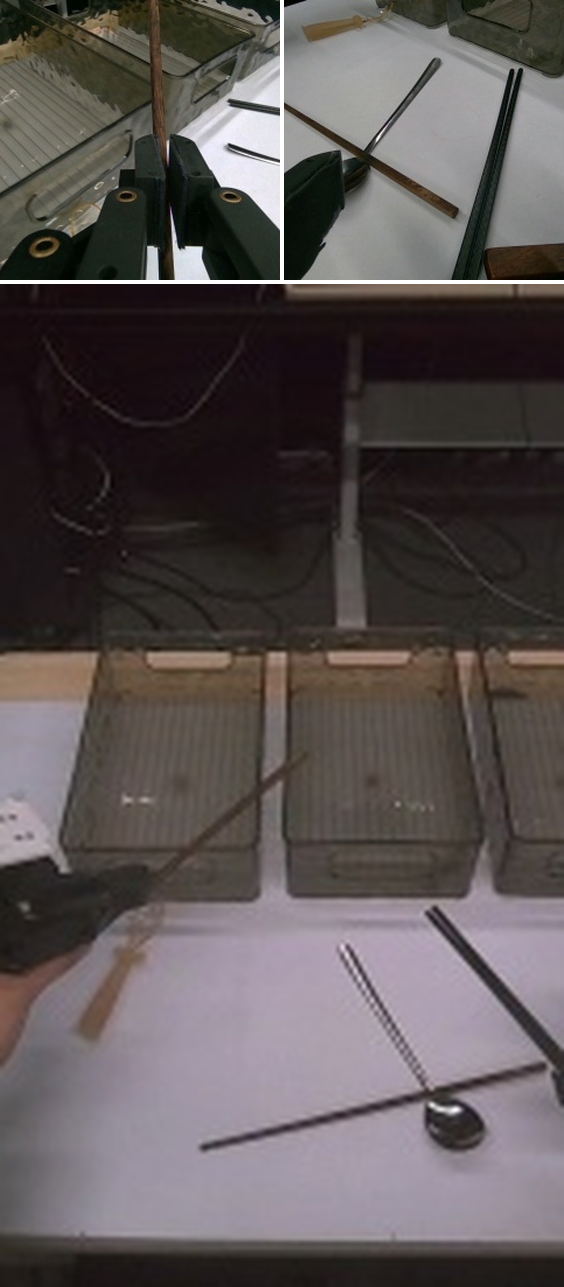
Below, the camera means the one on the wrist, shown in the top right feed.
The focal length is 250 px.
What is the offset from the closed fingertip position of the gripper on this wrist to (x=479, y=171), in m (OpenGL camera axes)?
(0.021, -0.014, -0.053)

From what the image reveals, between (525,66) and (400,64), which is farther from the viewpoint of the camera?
(400,64)

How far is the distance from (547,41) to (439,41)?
0.131 meters

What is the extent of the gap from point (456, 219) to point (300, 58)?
29.1cm

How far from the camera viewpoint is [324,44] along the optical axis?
0.344 meters

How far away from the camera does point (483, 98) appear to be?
0.213 metres

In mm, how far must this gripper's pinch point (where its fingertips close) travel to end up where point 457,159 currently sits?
64

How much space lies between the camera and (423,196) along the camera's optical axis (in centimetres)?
15.4

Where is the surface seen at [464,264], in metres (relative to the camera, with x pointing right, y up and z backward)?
(0.020, -0.063, -0.126)

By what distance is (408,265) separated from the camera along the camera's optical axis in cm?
13.3

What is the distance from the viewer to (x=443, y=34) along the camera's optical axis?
30.7cm

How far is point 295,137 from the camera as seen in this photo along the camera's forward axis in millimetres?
223

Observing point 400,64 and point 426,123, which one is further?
point 400,64

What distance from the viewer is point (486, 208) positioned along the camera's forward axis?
0.143m

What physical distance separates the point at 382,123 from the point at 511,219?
12.7 centimetres

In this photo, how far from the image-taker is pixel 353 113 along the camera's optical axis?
23.1cm

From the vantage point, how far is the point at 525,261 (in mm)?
114

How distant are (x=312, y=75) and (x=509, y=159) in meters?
0.239

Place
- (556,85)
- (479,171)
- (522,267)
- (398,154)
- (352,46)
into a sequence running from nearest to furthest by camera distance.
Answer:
1. (522,267)
2. (479,171)
3. (398,154)
4. (556,85)
5. (352,46)

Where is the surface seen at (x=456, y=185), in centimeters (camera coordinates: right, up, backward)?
(2.1, -2.9, -16.1)

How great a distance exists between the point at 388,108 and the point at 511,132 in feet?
0.350

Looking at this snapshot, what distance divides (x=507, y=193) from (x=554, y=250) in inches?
1.63

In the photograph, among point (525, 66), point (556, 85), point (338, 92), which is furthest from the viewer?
point (338, 92)

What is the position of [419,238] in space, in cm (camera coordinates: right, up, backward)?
(-0.2, -5.5, -14.1)

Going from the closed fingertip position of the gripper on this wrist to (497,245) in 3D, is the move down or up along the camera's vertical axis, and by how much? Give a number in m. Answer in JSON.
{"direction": "down", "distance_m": 0.049}

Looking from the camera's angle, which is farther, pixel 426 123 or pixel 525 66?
pixel 525 66

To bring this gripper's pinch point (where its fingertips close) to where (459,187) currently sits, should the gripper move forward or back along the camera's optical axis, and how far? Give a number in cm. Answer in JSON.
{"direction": "forward", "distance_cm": 4.7}
